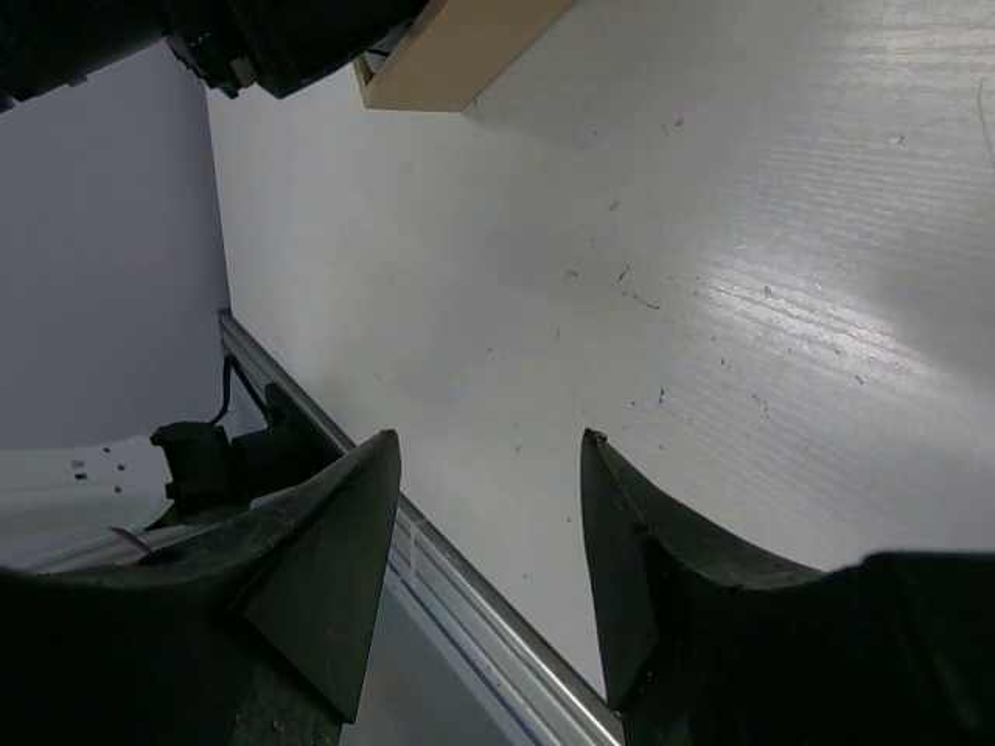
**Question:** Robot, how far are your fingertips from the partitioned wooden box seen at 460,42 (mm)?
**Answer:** 182 mm in a straight line.

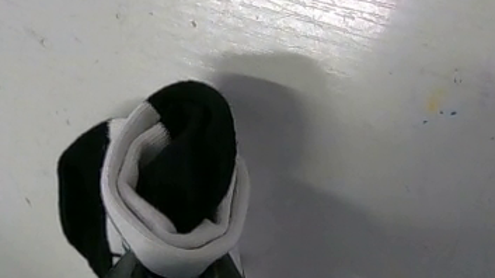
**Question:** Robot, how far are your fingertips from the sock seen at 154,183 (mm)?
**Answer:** 30 mm in a straight line.

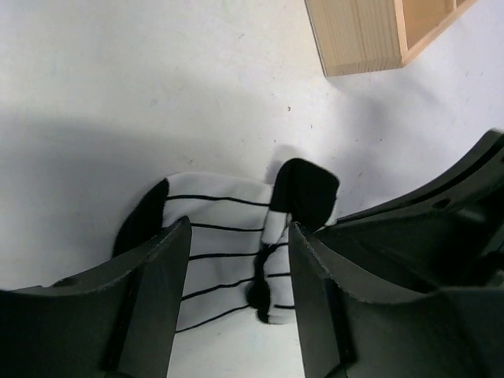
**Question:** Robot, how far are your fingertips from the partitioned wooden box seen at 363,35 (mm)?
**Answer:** 131 mm in a straight line.

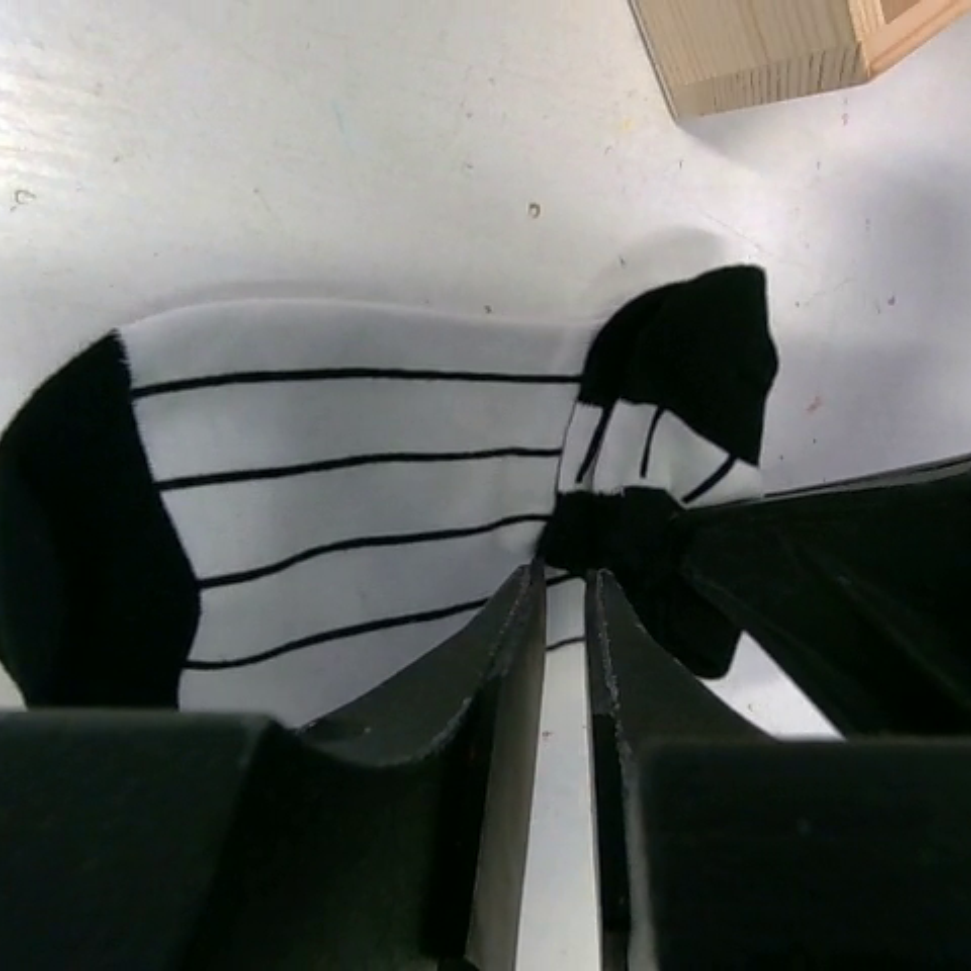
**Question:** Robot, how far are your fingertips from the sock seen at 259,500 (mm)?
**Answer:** 58 mm in a straight line.

